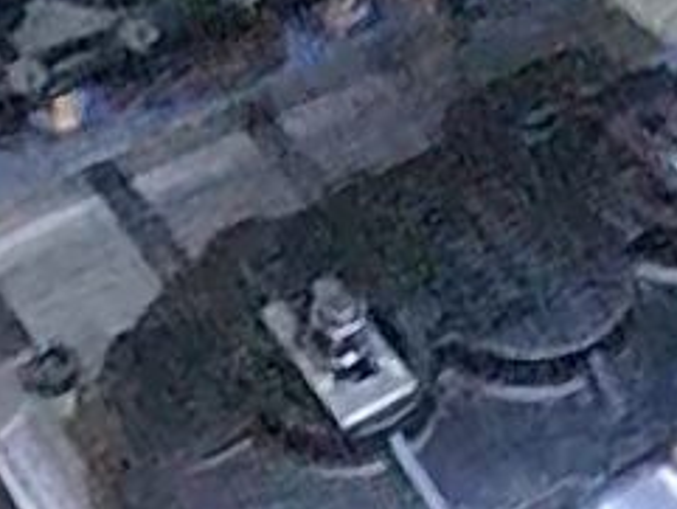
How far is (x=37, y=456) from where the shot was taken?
30.47 inches

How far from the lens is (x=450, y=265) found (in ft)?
2.52

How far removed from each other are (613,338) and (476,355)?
0.07 metres

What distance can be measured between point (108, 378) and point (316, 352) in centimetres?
12.0

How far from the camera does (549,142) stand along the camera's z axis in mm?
807

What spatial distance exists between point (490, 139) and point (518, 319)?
93mm

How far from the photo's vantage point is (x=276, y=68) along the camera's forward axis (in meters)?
0.95

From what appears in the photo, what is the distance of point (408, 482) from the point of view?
70.6 cm

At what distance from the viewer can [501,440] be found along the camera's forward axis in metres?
0.74

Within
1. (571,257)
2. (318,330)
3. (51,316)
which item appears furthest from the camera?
(51,316)

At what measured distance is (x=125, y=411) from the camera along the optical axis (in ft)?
2.51

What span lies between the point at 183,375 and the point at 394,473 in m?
0.12

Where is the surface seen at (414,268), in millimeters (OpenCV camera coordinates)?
(36, 7, 760)

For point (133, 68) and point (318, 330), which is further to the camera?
point (133, 68)

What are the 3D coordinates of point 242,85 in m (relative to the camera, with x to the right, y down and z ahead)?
(-0.056, -0.099, 0.941)

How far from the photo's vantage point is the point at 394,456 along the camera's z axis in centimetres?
70.7

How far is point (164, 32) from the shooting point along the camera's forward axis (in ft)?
3.06

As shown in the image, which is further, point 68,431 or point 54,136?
point 54,136

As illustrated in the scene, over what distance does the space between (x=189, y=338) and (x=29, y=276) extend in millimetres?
170

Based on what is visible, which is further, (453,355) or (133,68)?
(133,68)

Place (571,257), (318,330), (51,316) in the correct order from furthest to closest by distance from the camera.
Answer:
(51,316), (571,257), (318,330)

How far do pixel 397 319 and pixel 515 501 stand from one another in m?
0.10

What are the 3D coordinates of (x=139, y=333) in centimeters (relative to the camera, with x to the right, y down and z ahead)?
(-9.6, 3.8, 77.3)
